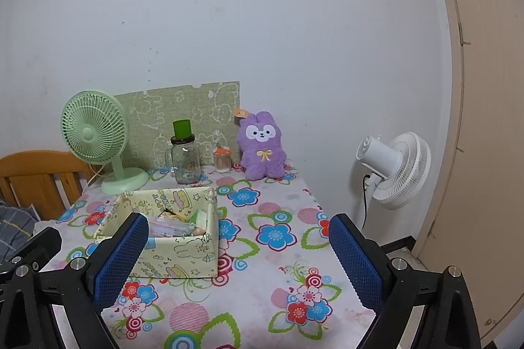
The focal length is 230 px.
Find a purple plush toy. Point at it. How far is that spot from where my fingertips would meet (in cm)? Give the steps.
Where the fingertips would meet: pixel (239, 214), depth ~ 12.9 cm
Purple plush toy: pixel (258, 136), depth ~ 68.0 cm
Ahead = object depth - fingertip depth = 68.0 - 12.9 = 55.1 cm
Right of the fingertips ~ 6.2 cm
Down from the fingertips ~ -8.3 cm
Distance = sqrt(ahead**2 + right**2 + down**2) = sqrt(55.1**2 + 6.2**2 + (-8.3)**2) = 56.1 cm
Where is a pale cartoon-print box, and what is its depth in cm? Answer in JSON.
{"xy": [166, 257], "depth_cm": 30.7}
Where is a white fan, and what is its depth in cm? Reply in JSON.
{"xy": [400, 164], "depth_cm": 62.4}
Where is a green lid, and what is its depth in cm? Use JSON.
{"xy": [183, 131], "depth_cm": 63.2}
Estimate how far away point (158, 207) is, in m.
0.44
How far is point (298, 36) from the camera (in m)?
0.68
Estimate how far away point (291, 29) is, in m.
0.67
